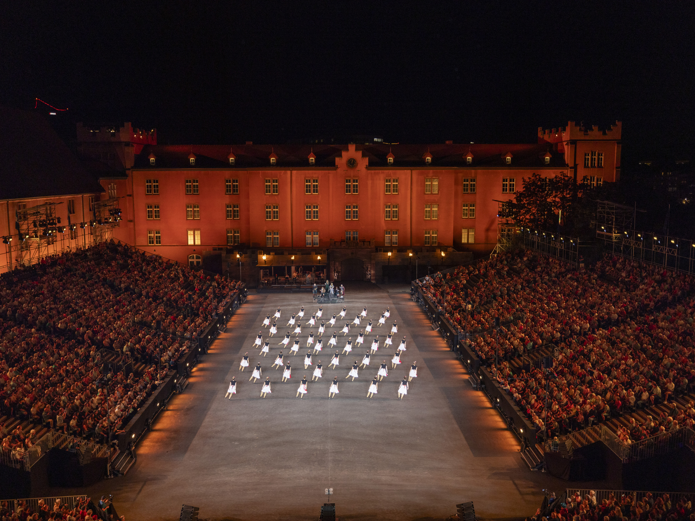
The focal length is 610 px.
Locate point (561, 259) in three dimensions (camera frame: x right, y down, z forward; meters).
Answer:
(14.63, -0.10, 41.86)

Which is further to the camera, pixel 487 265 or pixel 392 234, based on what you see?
pixel 392 234

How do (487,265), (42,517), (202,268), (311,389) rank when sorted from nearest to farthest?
(42,517) < (311,389) < (487,265) < (202,268)

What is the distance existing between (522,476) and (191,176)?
44909 millimetres

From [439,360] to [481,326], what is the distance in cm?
339

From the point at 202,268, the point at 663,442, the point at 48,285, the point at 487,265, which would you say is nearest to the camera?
the point at 663,442

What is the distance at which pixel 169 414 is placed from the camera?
25009 mm

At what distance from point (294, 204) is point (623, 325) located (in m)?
34.8

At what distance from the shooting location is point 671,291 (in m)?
29.7

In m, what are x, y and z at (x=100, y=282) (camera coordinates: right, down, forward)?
(-16.35, 1.44, 40.42)

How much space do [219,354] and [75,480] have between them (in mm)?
14381

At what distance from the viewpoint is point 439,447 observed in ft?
71.3

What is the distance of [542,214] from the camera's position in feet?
165

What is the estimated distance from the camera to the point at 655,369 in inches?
920

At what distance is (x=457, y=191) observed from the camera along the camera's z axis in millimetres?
57719

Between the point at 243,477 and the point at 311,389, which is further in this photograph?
the point at 311,389

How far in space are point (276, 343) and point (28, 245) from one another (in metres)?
18.4

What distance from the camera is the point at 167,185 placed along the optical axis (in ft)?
187

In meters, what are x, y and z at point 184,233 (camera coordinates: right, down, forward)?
(-15.36, -2.59, 57.39)

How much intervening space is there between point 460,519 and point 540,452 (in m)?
5.26

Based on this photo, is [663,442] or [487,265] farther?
[487,265]

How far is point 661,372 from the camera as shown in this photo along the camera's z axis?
22739 millimetres

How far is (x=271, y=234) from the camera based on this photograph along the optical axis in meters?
57.3
